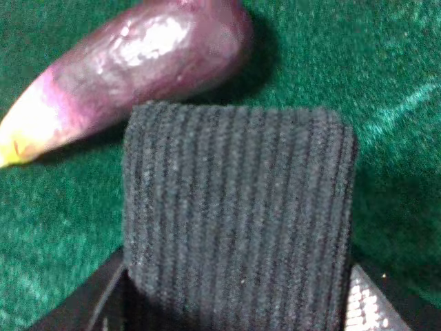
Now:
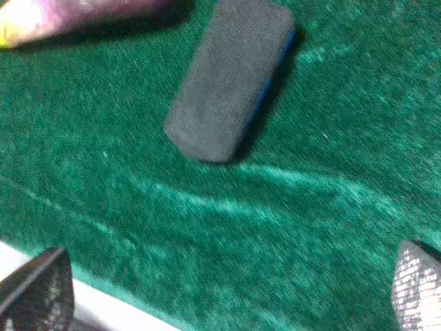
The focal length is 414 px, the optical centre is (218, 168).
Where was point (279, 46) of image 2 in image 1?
out of view
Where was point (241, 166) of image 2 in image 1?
hidden
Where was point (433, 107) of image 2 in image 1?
out of view
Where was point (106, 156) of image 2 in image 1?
hidden
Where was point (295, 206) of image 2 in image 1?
out of view
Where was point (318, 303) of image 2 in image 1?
out of view
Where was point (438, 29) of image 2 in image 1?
out of view
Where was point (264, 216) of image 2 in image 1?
out of view
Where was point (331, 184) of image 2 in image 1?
out of view
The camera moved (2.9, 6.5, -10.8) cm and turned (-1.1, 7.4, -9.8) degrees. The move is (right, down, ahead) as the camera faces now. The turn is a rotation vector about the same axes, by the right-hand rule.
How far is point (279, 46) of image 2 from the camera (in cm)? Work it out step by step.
Same point in image 1: out of view, so can't triangulate
Depth: about 27.2 cm
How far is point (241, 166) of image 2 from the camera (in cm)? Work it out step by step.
Same point in image 1: hidden, so can't triangulate
Depth: about 31.9 cm
